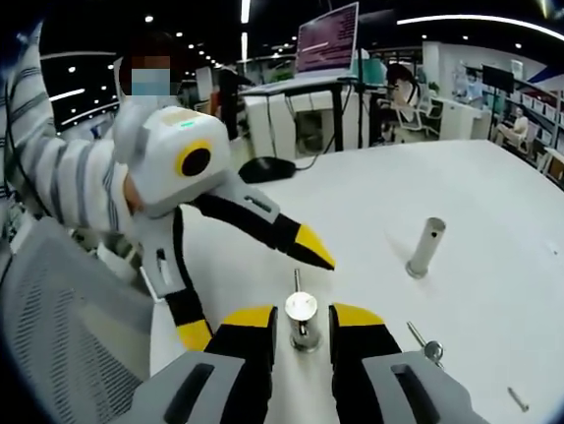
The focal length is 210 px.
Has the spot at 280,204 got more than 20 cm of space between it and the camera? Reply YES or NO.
YES
